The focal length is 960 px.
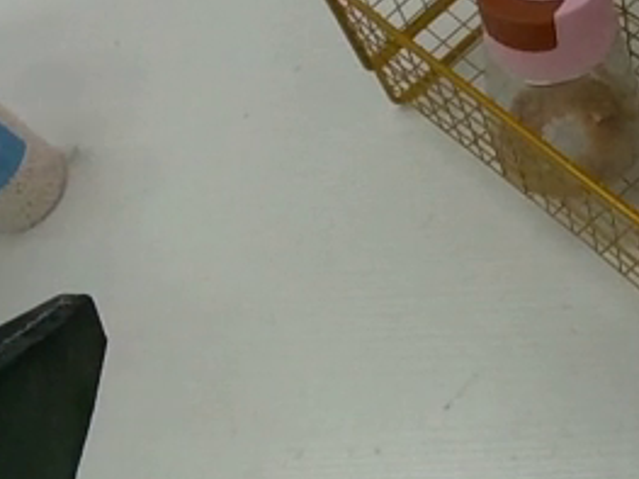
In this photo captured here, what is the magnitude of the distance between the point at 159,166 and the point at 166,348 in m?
0.109

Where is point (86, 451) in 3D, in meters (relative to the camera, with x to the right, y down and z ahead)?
(-0.112, 0.101, 0.474)

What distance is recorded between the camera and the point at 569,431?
15.38 inches

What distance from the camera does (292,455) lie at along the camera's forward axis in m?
0.433

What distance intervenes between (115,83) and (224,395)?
21.7 centimetres

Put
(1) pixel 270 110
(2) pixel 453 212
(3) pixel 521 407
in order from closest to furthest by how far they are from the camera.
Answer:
(3) pixel 521 407 → (2) pixel 453 212 → (1) pixel 270 110

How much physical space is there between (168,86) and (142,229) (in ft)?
0.302

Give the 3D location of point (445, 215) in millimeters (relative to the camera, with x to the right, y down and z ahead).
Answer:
(60, -12, 454)

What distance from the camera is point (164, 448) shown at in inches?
18.06

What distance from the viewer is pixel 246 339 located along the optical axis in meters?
0.466

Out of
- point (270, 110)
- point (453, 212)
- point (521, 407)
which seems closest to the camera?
point (521, 407)

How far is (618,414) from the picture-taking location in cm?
38.6

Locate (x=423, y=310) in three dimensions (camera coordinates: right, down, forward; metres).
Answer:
(0.048, 0.032, 0.438)

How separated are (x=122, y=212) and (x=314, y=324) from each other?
13.9 cm

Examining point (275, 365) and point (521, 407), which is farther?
point (275, 365)

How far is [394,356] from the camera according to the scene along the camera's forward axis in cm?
43.4

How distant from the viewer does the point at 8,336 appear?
0.128m

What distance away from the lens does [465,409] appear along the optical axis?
0.411 m

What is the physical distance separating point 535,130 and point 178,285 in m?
0.215

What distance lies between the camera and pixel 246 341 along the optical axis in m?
0.466

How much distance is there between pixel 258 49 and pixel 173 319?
162mm

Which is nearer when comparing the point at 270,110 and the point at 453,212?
the point at 453,212
